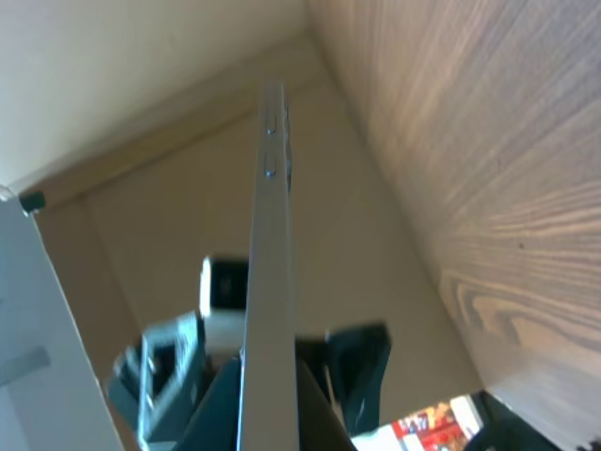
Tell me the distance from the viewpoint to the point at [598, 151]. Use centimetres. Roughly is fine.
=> 25 centimetres.
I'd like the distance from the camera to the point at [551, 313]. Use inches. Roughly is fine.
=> 16 inches.
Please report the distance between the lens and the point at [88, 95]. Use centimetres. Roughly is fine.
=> 79 centimetres.
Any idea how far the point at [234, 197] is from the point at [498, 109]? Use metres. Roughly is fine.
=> 0.65 metres.
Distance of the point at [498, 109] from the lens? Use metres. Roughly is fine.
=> 0.33 metres.
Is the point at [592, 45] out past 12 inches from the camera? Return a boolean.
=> False
